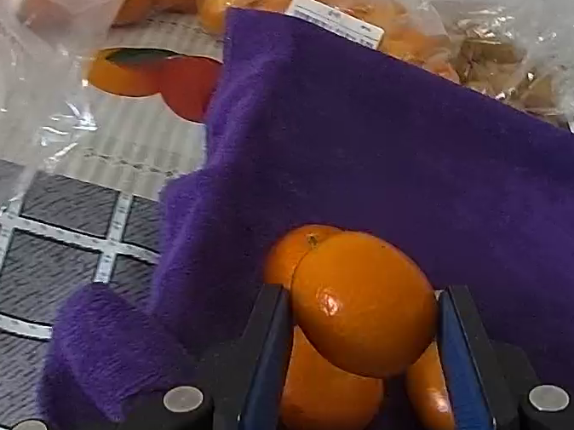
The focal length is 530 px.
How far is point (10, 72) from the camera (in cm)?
18.1
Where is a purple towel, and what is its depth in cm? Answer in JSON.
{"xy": [568, 242], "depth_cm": 27.5}
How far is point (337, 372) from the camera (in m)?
0.148
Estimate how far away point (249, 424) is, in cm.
7.2
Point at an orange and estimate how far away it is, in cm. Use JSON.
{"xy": [364, 303], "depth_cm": 10.8}
